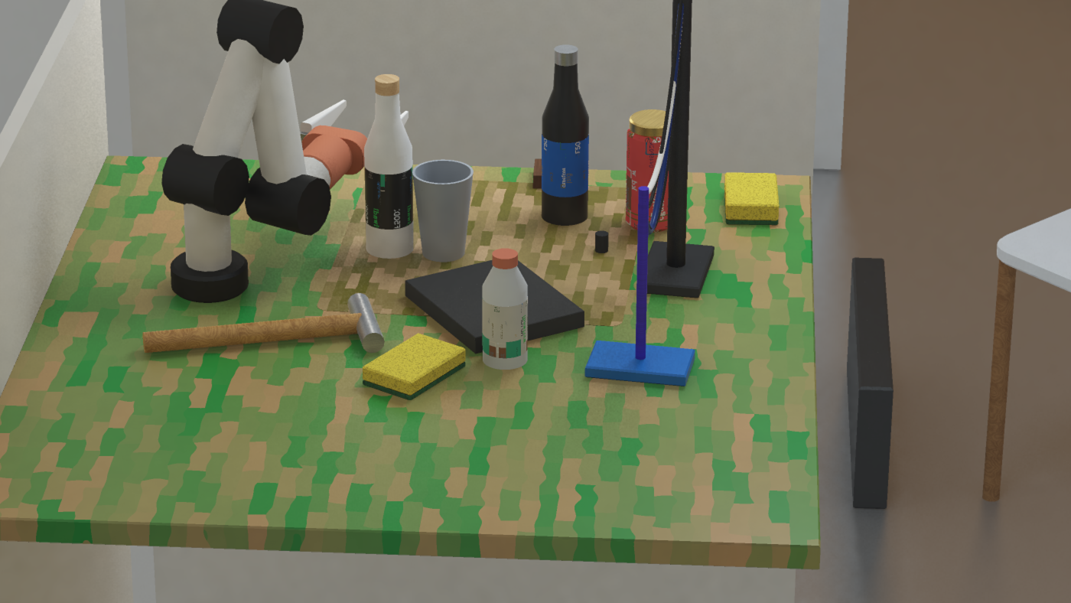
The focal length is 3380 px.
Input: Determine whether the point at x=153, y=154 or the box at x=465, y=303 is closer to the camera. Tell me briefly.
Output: The box at x=465, y=303.
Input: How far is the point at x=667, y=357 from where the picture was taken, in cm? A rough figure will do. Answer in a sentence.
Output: It's 397 cm away.
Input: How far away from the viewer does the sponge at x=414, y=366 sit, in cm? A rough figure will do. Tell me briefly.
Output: About 392 cm from the camera.
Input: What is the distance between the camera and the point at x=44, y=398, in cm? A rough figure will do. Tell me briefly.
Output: 390 cm.
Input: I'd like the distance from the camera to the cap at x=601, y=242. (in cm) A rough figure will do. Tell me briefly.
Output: 425 cm or so.
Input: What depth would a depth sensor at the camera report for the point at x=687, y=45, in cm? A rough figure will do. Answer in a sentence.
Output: It's roughly 406 cm from the lens.
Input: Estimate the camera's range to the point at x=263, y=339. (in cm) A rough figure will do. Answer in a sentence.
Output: Its depth is about 402 cm.
